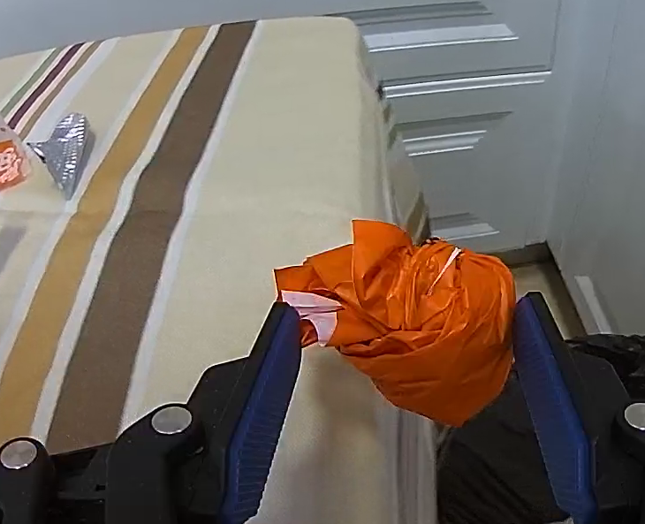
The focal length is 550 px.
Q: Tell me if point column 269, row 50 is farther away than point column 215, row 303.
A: Yep
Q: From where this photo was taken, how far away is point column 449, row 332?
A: About 4.2 inches from the camera.
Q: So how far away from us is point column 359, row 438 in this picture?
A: 6.5 inches from the camera.
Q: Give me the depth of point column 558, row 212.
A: Point column 558, row 212 sits about 28.9 inches away.
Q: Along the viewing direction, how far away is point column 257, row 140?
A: That's 10.6 inches.
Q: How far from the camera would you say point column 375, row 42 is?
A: About 21.8 inches from the camera.
